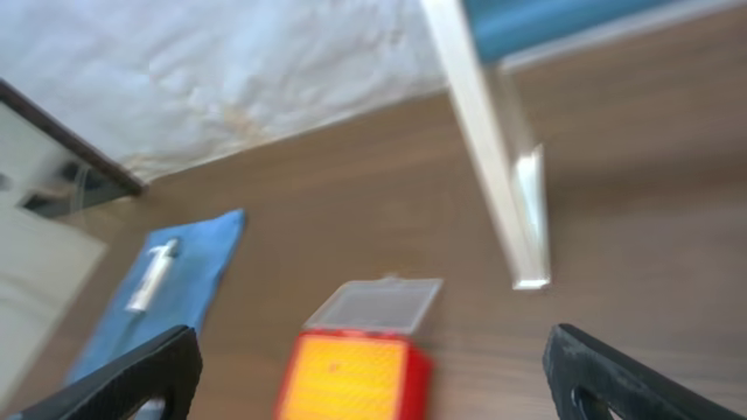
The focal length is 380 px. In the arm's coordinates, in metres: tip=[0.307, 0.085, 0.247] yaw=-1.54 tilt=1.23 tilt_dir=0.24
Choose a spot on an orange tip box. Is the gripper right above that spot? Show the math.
Orange tip box: at (353, 376)
Going straight down, the gripper lands: below the image
Error right in the image ≈ -0.139 m
Error up in the image ≈ 0.057 m
Image right, in the arm's axes = (cos(yaw), sin(yaw)) = (cos(-1.54), sin(-1.54)) = (0.031, -1.000)
Image up, in the arm's axes = (-sin(yaw), cos(yaw)) = (1.000, 0.031)
Move = error right × image right + error up × image up = -0.139 × (0.031, -1.000) + 0.057 × (1.000, 0.031) = (0.053, 0.141) m
New position = tip + move = (0.307, 0.085) + (0.053, 0.141) = (0.360, 0.226) m
Length of the move = √(0.053² + 0.141²) = 0.151 m
Lined up (within 0.02 m)? 0.151 ≥ 0.02, so no
